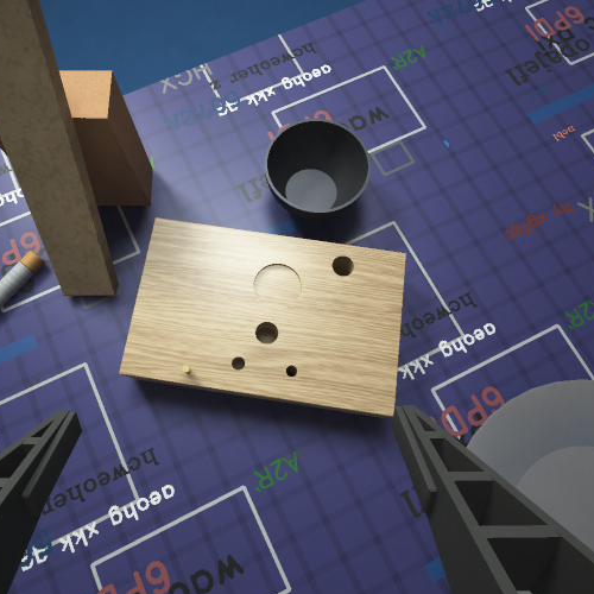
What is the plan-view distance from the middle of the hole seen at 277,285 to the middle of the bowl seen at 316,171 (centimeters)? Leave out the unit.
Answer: 10.6
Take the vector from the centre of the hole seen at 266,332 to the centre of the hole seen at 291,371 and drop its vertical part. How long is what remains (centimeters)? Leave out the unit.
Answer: 3.4
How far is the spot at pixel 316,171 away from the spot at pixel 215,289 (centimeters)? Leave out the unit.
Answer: 15.5
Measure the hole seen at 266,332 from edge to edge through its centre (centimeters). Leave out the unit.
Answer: 1.7
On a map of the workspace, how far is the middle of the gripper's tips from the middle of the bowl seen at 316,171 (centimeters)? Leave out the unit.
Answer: 20.8
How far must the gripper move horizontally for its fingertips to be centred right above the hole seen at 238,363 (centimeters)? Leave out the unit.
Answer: 4.1
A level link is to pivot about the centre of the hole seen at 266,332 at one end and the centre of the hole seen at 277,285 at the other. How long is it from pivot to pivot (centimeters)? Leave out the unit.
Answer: 3.8
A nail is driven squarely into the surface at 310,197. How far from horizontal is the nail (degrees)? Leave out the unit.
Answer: 90
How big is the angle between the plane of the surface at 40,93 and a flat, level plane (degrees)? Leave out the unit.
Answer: 56
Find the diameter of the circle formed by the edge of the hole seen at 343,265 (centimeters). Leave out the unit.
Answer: 1.7
